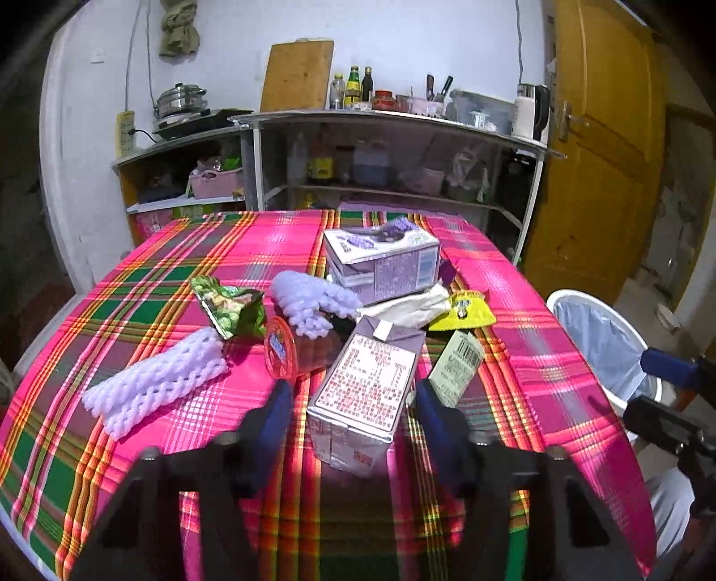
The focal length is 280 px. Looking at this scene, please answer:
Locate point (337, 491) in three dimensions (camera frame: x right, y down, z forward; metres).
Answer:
(-0.009, 0.093, 0.121)

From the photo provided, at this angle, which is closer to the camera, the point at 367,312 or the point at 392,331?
the point at 392,331

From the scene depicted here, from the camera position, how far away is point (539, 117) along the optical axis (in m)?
0.581

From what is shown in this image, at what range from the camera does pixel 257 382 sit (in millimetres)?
174

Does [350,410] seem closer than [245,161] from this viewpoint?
Yes

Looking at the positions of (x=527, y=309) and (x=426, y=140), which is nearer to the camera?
(x=527, y=309)

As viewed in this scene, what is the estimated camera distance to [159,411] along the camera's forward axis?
0.144 metres

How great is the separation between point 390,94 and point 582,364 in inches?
49.63

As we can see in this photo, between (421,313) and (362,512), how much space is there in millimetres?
136

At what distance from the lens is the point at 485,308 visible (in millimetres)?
202

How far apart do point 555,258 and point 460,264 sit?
3.568 feet

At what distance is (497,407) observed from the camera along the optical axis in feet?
0.536

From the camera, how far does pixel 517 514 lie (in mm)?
102

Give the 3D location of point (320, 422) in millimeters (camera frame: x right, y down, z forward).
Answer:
(-14, 45, 106)

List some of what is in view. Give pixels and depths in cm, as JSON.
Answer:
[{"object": "red lid", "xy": [281, 353], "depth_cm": 16.4}, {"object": "pink carton", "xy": [365, 393], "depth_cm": 11.3}]

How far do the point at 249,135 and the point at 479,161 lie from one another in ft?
3.080

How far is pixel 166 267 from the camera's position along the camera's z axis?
0.296 metres

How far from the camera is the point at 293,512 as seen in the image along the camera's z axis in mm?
109
